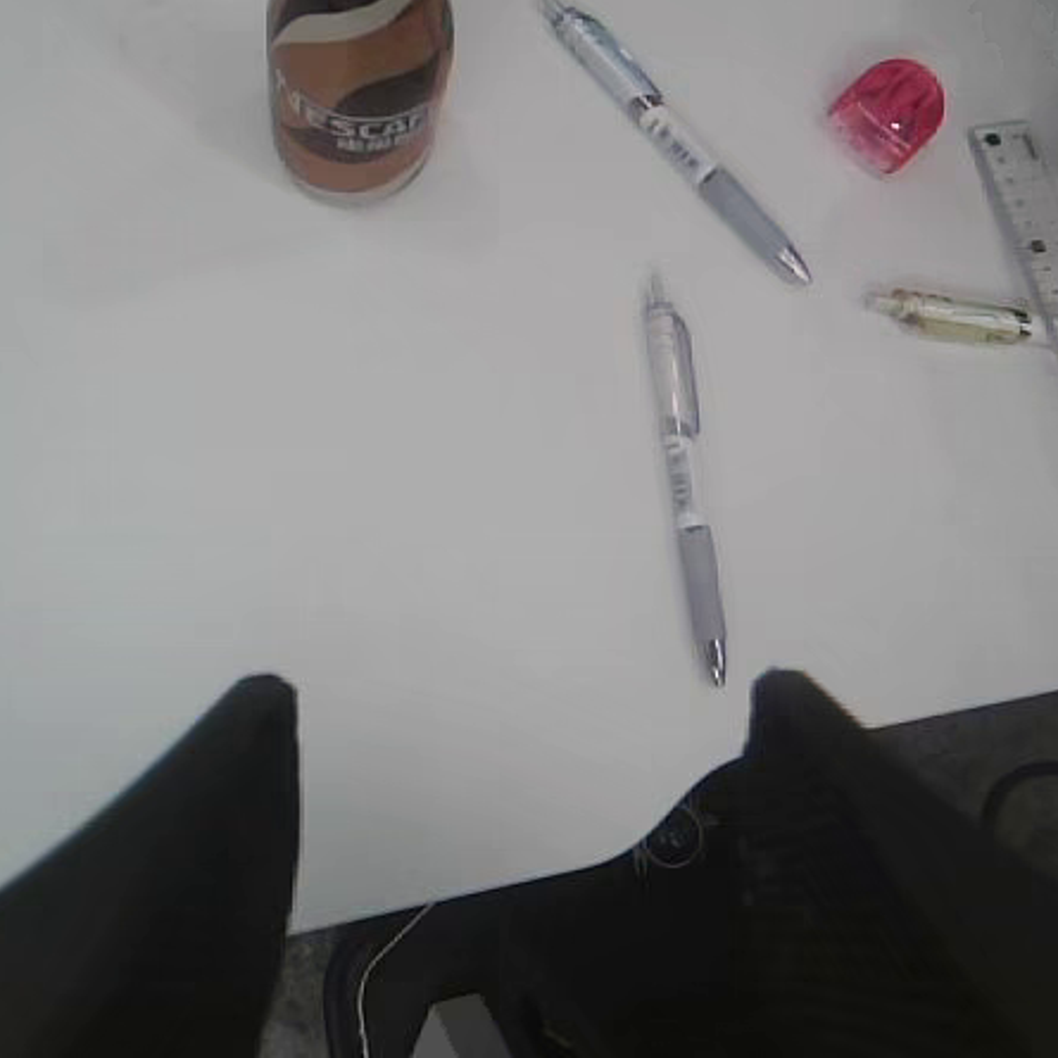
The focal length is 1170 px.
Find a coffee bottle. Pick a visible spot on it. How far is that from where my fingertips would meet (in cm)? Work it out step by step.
Where the fingertips would meet: at (524, 757), depth ≈ 12.0 cm
Coffee bottle: at (360, 13), depth ≈ 31.9 cm
Ahead = object depth - fingertip depth = 31.9 - 12.0 = 19.9 cm
Right of the fingertips ≈ -4.1 cm
Down from the fingertips ≈ -15.0 cm
Total distance = √(ahead² + right² + down²) = √(19.9² + (-4.1)² + (-15.0)²) = 25.3 cm
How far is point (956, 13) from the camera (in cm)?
48.9
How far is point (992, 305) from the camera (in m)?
0.462
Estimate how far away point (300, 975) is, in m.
1.088
